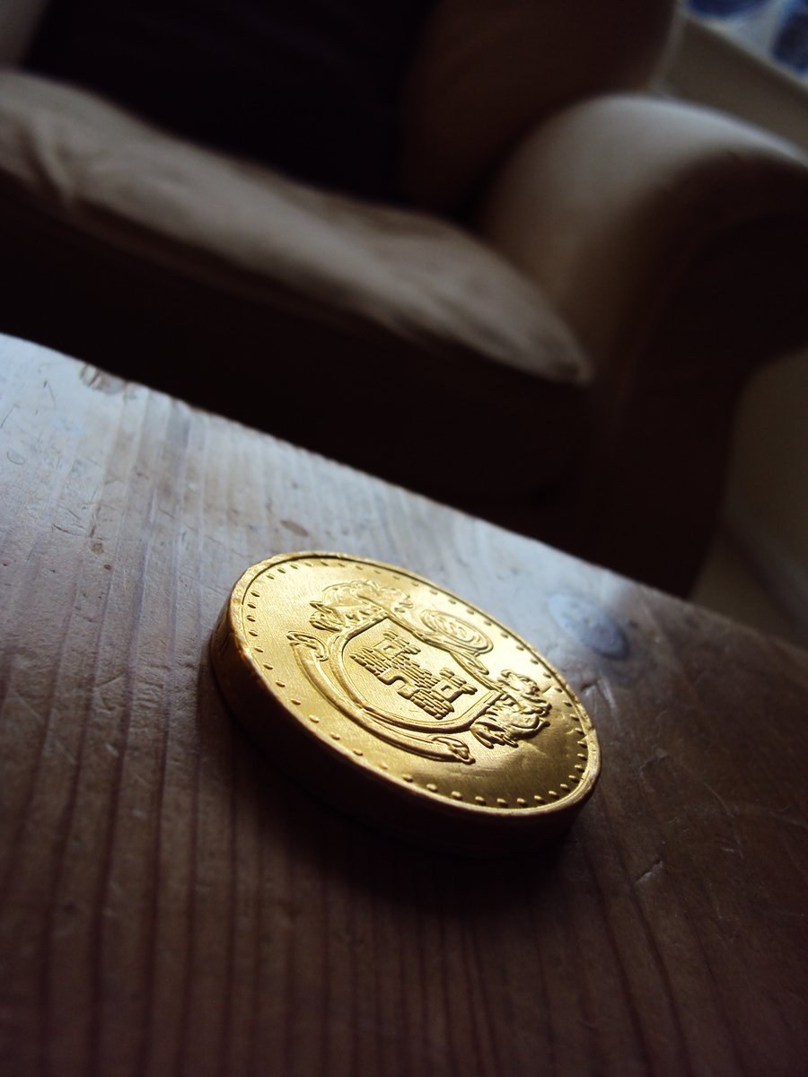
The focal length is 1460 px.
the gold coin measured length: 0.036 m
